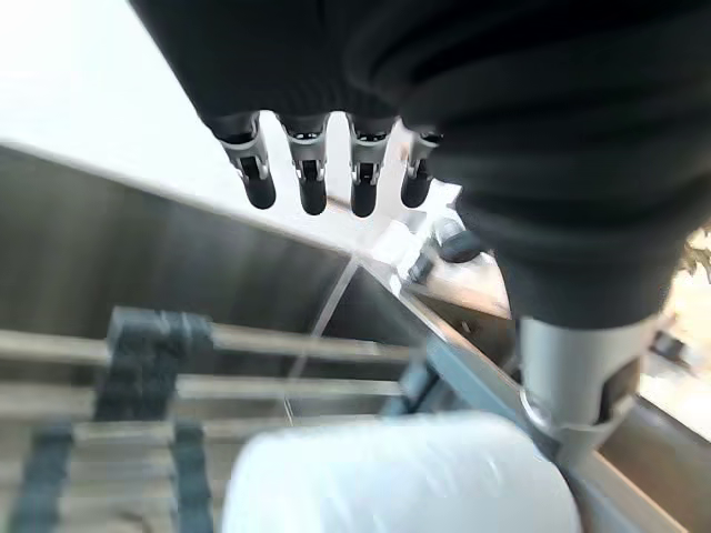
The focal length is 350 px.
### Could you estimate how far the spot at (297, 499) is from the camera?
4.2 in.

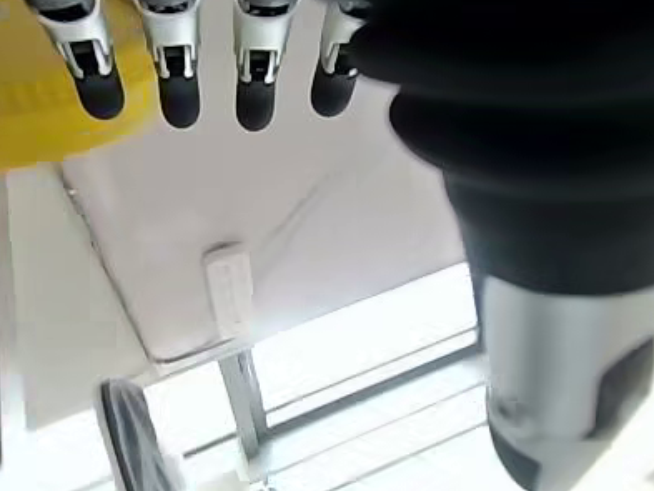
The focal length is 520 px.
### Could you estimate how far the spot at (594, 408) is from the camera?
3.4 in.

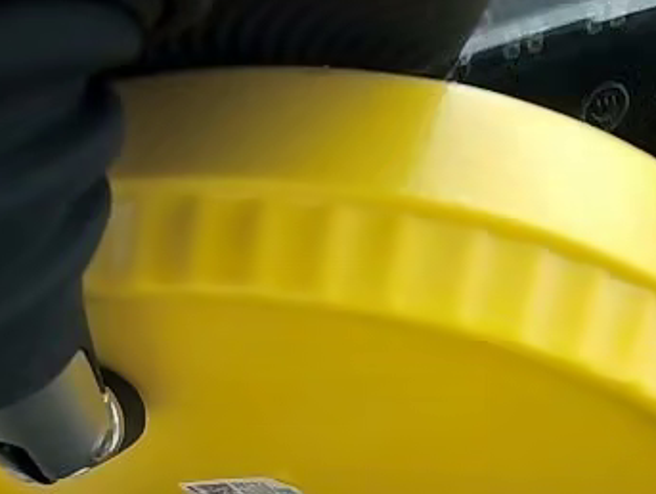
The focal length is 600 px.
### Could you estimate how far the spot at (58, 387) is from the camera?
3.0 in.

